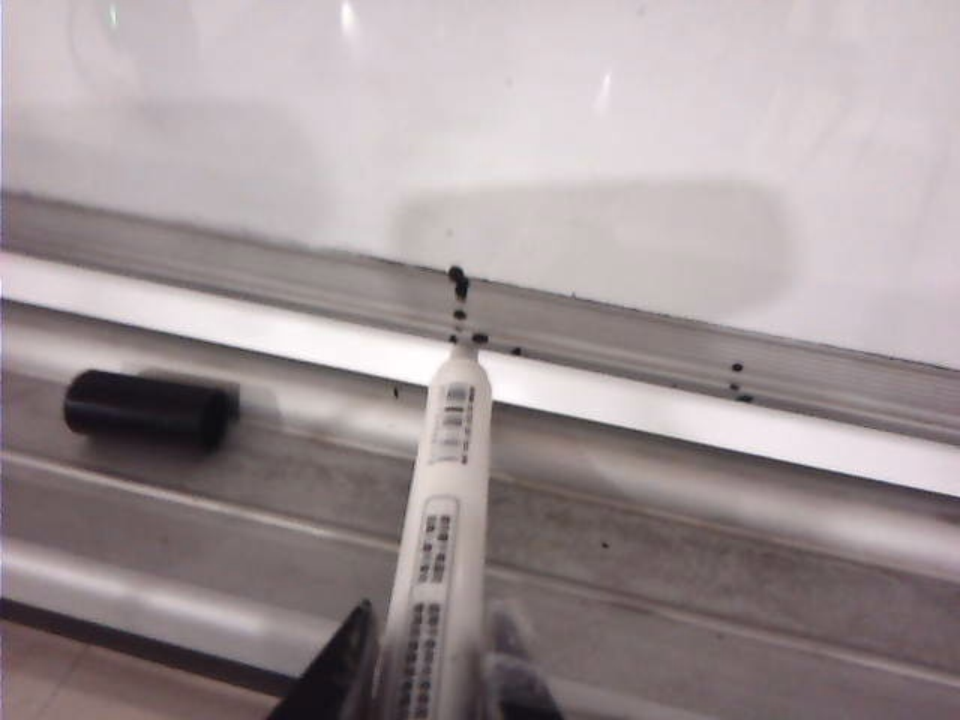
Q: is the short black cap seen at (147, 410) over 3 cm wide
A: No.
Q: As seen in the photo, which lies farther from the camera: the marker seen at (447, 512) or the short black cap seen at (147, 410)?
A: The short black cap.
